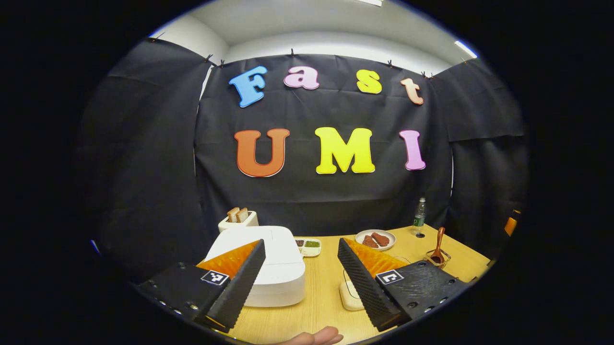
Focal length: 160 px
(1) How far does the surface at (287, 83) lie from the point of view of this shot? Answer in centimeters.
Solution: 78.7 centimeters
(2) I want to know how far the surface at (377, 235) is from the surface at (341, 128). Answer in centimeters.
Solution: 68.9 centimeters
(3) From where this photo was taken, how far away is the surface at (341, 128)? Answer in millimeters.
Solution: 831 millimeters
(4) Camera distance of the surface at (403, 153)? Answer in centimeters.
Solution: 79.4 centimeters
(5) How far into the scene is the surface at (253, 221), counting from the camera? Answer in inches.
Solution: 25.1 inches
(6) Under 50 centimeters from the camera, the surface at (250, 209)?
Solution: no
